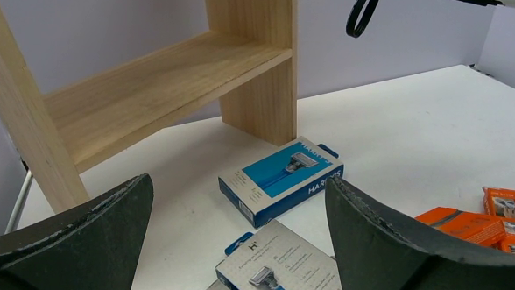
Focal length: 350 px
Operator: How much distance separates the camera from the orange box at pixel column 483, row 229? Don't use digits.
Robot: four hundred nineteen millimetres
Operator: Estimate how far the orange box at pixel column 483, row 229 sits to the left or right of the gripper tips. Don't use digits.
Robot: two hundred ninety millimetres right
